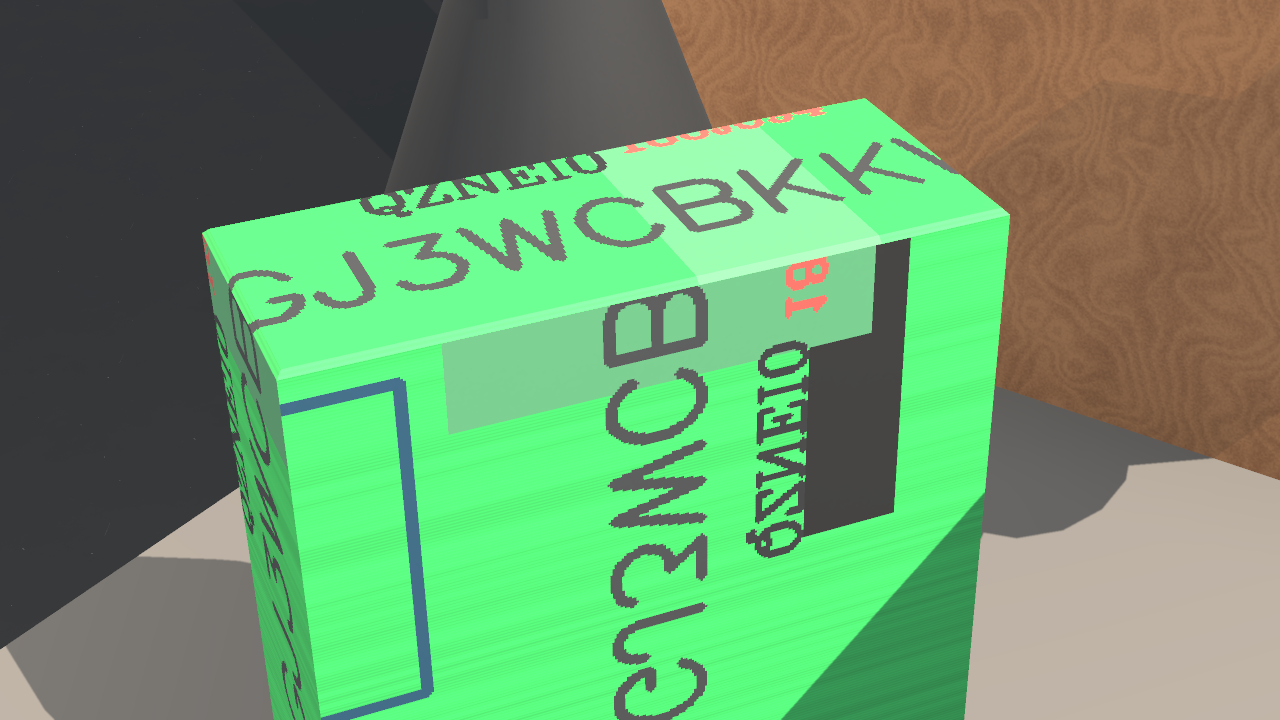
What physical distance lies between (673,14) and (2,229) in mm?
1748

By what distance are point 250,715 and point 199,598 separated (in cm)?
4.4

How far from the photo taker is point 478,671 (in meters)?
0.25

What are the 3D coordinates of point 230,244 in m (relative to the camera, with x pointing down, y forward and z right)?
(-0.014, 0.243, -0.049)

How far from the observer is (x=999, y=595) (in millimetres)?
466

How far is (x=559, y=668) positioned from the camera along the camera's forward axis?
0.26 m

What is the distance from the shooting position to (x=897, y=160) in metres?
0.26

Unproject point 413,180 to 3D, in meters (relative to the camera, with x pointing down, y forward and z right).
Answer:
(-0.028, 0.318, -0.035)

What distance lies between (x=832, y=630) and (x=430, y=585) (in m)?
0.06

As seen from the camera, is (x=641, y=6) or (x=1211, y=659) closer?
(x=641, y=6)

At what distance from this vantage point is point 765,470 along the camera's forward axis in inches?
9.93

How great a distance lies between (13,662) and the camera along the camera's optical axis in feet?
1.48

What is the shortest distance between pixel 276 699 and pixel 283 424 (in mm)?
72

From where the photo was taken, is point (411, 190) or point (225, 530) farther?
point (225, 530)

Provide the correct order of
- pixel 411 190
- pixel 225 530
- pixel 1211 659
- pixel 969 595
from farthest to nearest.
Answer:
pixel 225 530, pixel 1211 659, pixel 969 595, pixel 411 190

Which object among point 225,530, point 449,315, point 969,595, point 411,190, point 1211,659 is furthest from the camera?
point 225,530

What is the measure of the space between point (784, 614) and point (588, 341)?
0.06 meters

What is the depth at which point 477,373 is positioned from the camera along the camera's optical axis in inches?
8.97

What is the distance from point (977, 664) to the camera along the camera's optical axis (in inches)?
17.55

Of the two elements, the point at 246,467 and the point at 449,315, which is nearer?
the point at 449,315

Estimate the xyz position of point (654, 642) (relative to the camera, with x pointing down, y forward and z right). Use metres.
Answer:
(0.036, 0.259, 0.002)

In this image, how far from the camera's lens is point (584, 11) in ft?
0.99

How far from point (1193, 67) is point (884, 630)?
238 mm
